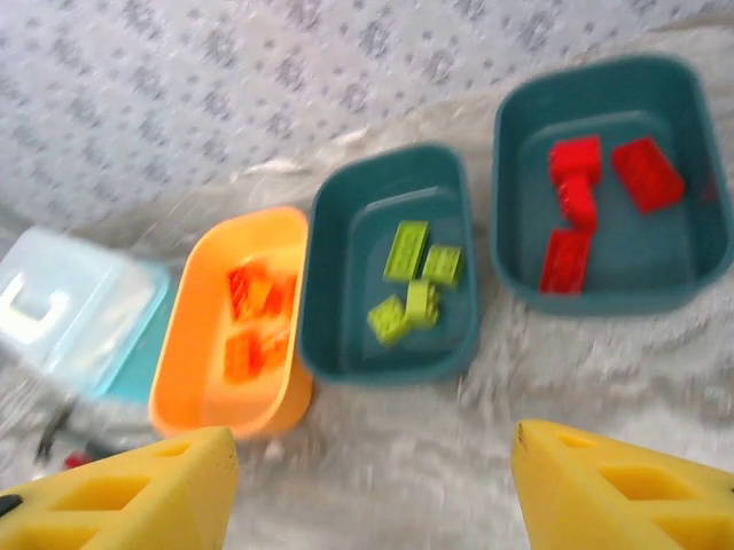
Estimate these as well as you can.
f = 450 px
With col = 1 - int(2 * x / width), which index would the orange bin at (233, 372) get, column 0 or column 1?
Column 1.
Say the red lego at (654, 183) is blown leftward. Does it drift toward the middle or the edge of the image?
The middle.
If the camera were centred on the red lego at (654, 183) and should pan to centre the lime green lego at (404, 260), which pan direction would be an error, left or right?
Right.
